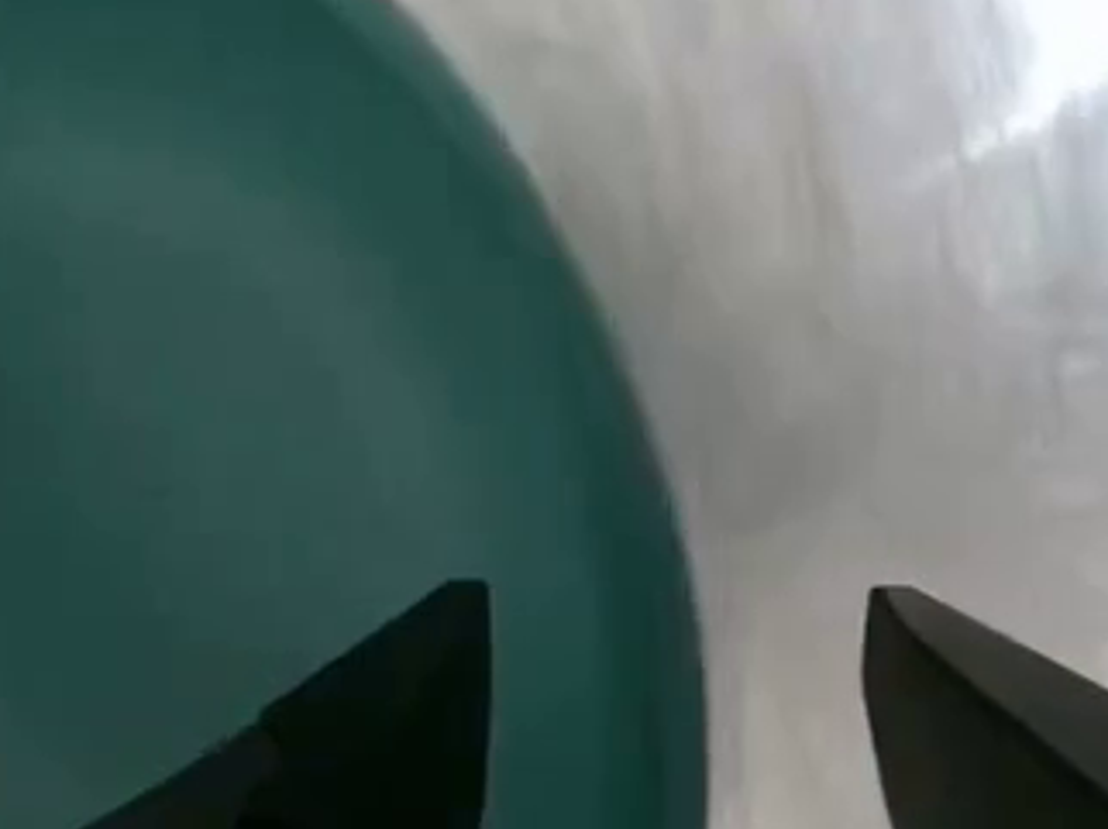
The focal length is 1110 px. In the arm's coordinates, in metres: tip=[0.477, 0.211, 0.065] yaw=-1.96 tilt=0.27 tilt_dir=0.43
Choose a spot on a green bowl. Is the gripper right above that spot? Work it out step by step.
Green bowl: at (32, 349)
Where the gripper would land: (702, 532)
Gap right in the picture ≈ -0.085 m
Gap up in the picture ≈ 0.025 m
Picture right, in the arm's axes = (cos(yaw), sin(yaw)) = (cos(-1.96), sin(-1.96)) = (-0.379, -0.925)
Picture up, in the arm's axes = (-sin(yaw), cos(yaw)) = (0.925, -0.379)
Move = gap right · picture right + gap up · picture up = -0.085 · (-0.379, -0.925) + 0.025 · (0.925, -0.379) = (0.055, 0.069) m
New position = tip + move = (0.477, 0.211) + (0.055, 0.069) = (0.532, 0.280) m
Length of the move = √(0.055² + 0.069²) = 0.088 m
Lined up (within 0.02 m)? 0.088 ≥ 0.02, so no
